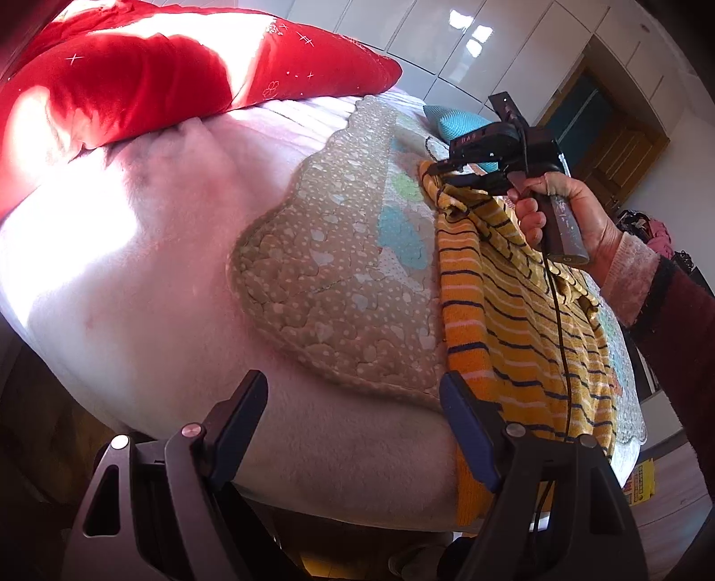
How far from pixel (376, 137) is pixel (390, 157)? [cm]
6.8 cm
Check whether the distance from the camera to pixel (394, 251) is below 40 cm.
Yes
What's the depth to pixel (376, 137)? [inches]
16.9 in
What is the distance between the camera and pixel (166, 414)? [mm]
102 mm
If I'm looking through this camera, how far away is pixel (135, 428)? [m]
0.090 m
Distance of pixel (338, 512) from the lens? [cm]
11.2 cm
